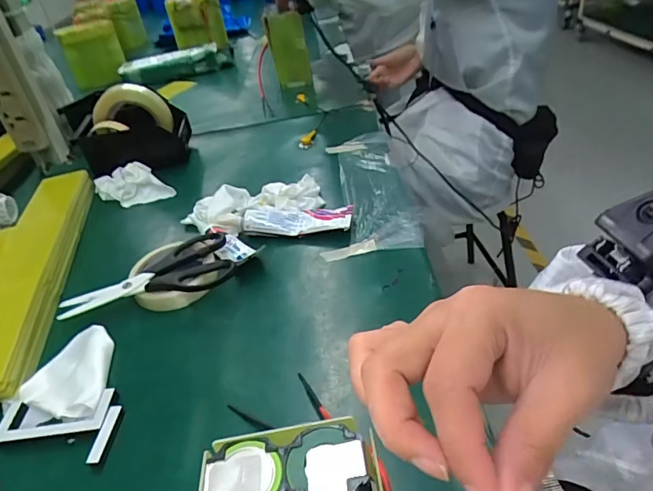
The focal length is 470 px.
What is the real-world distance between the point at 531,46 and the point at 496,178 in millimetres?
255

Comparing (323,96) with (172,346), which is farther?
(323,96)

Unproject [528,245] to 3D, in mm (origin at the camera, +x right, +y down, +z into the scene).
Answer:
(694, 0, 1623)

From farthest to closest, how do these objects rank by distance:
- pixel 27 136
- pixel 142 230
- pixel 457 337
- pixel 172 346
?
pixel 27 136 > pixel 142 230 > pixel 172 346 > pixel 457 337

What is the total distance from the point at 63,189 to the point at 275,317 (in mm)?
477

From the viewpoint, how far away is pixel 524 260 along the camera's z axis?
155.1 centimetres

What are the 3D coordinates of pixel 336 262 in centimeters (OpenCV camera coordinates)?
(1.1, 1.9, 52.4)

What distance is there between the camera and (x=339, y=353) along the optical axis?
0.418m

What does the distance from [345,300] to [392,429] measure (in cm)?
30.5

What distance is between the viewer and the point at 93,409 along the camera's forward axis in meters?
0.390

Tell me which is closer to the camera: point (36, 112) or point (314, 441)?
point (314, 441)

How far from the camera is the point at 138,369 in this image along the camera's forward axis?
0.433 m

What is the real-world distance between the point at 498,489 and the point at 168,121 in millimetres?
750

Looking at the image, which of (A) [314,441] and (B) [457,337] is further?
(A) [314,441]

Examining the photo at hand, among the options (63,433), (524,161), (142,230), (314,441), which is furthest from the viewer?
(524,161)

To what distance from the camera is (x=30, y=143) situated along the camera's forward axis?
31.10 inches

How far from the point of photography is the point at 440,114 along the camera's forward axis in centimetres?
100.5

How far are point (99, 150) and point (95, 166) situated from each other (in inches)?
1.18

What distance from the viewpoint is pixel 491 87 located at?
3.032 feet

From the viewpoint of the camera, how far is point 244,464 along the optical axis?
19.5cm

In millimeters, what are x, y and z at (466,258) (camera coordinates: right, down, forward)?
(466, 45, 1566)

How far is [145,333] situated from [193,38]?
1222 mm

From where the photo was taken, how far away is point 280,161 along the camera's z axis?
0.764 meters
